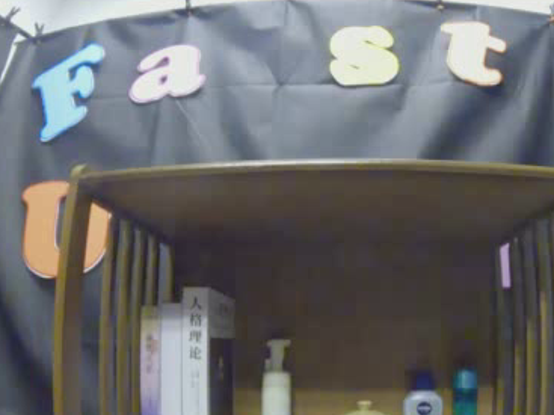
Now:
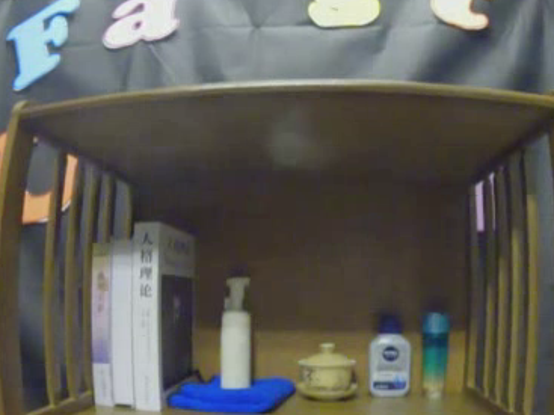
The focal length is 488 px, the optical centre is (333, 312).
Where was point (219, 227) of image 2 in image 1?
[259, 291]
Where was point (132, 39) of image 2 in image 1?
[158, 94]
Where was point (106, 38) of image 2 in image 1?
[132, 92]
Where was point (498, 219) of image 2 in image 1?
[524, 278]
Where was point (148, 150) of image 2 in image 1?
[190, 216]
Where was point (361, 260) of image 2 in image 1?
[394, 320]
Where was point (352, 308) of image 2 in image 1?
[387, 367]
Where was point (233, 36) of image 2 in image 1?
[257, 94]
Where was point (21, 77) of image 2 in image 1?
[49, 128]
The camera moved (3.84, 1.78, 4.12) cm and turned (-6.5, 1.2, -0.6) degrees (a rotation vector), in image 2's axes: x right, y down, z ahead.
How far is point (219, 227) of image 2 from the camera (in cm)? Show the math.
In image 1: (259, 291)
Lens distortion: too large to triangulate
Estimated depth ≈ 72.7 cm
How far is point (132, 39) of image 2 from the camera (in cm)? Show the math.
In image 1: (158, 94)
Lens distortion: too large to triangulate
Estimated depth ≈ 102.9 cm
